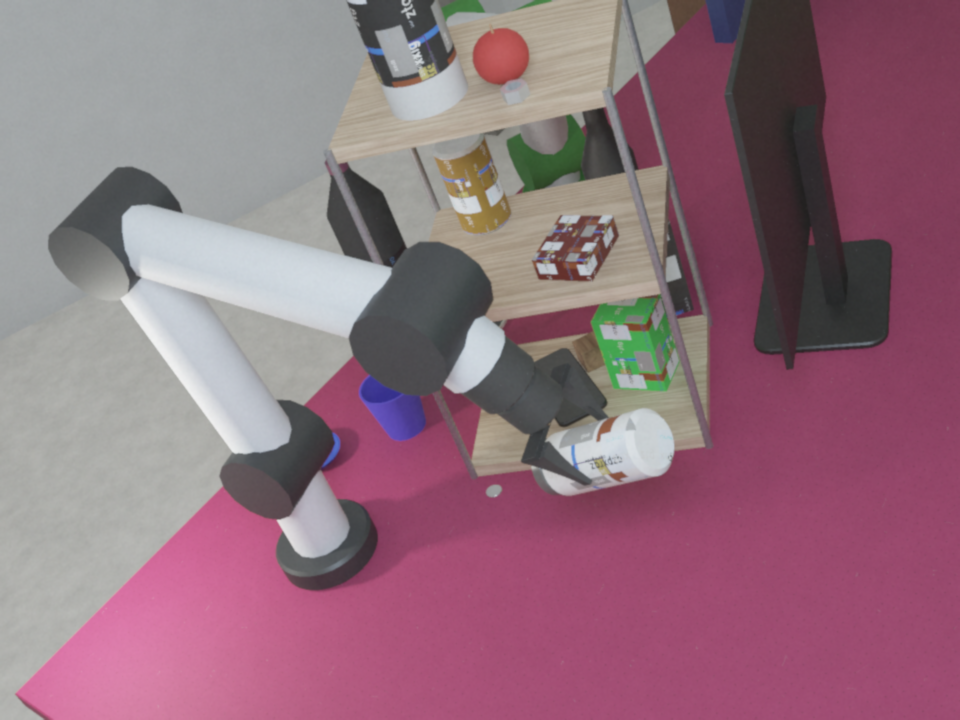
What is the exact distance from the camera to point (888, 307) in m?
1.672

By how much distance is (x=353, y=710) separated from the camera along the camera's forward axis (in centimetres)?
145.9

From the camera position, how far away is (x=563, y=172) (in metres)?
2.052

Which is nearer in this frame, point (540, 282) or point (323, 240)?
point (540, 282)

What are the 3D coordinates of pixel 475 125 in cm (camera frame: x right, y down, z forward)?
(-0.5, -24.2, 134.2)

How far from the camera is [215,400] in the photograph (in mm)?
1464

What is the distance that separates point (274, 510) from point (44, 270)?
109.29 inches

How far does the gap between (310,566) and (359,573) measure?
0.203 ft

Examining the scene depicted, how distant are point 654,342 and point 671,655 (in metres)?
0.416

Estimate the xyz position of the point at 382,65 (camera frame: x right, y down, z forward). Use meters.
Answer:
(-0.101, -0.304, 1.344)

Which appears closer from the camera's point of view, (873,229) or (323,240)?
(873,229)

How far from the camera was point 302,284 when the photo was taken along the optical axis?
4.007 ft

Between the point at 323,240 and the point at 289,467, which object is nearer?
the point at 289,467

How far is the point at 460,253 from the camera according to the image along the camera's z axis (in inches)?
47.08

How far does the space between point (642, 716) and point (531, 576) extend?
24.7cm

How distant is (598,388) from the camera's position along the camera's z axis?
5.595 ft

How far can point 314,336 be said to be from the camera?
11.663 feet
